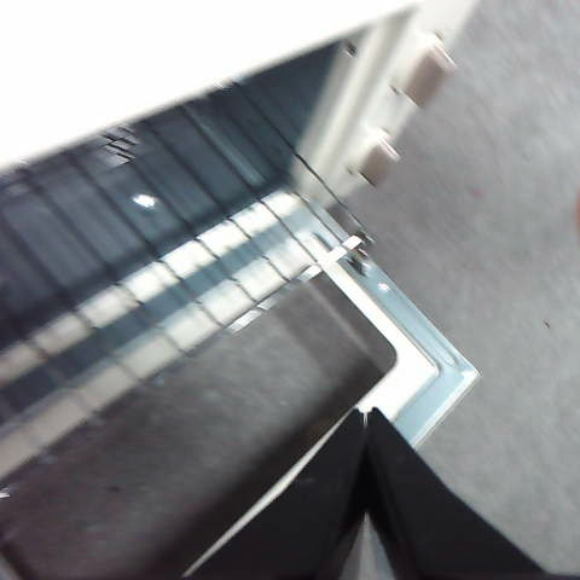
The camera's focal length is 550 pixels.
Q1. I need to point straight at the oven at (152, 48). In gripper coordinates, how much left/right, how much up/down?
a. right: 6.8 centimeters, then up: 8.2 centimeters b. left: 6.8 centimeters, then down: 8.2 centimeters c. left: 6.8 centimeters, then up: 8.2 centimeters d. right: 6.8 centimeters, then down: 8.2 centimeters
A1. c.

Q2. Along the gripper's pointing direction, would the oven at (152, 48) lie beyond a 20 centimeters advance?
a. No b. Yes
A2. a.

